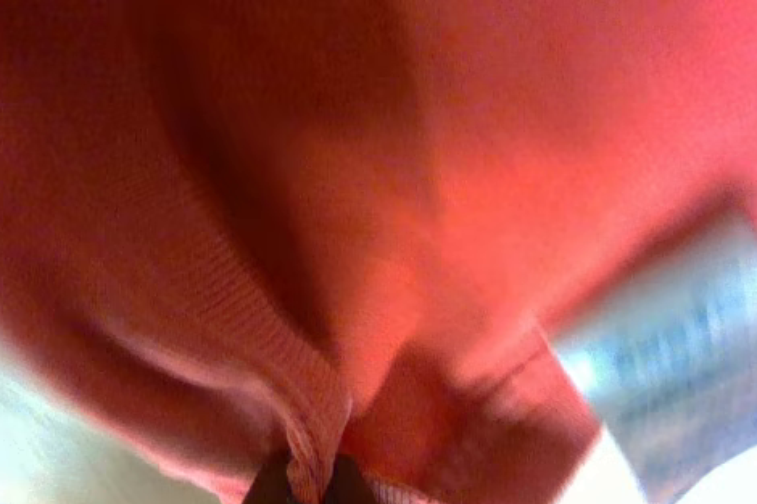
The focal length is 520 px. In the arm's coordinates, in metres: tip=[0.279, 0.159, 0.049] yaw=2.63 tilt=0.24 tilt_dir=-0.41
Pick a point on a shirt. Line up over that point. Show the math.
Shirt: at (279, 192)
Where the gripper would land: (351, 345)
Offset right in the image ≈ -0.018 m
Offset up in the image ≈ 0.039 m
Image right, in the arm's axes = (cos(yaw), sin(yaw)) = (cos(2.63), sin(2.63)) = (-0.872, 0.490)
Image up, in the arm's axes = (-sin(yaw), cos(yaw)) = (-0.490, -0.872)
Move = offset right × image right + offset up × image up = -0.018 × (-0.872, 0.490) + 0.039 × (-0.490, -0.872) = (-0.003, -0.043) m
New position = tip + move = (0.279, 0.159) + (-0.003, -0.043) = (0.276, 0.116) m
Length of the move = √((-0.003)² + (-0.043)²) = 0.043 m
Lined up before the move (within 0.02 m)? 0.043 ≥ 0.02, so no
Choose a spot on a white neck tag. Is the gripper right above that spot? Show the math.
White neck tag: at (683, 371)
Where the gripper would land: (351, 345)
Offset right in the image ≈ 0.079 m
Offset up in the image ≈ 0.003 m
Image right, in the arm's axes = (cos(yaw), sin(yaw)) = (cos(2.63), sin(2.63)) = (-0.872, 0.490)
Image up, in the arm's axes = (-sin(yaw), cos(yaw)) = (-0.490, -0.872)
Move = offset right × image right + offset up × image up = 0.079 × (-0.872, 0.490) + 0.003 × (-0.490, -0.872) = (-0.070, 0.036) m
New position = tip + move = (0.279, 0.159) + (-0.070, 0.036) = (0.209, 0.195) m
Length of the move = √((-0.070)² + 0.036²) = 0.079 m
Lined up (within 0.02 m)? 0.079 ≥ 0.02, so no
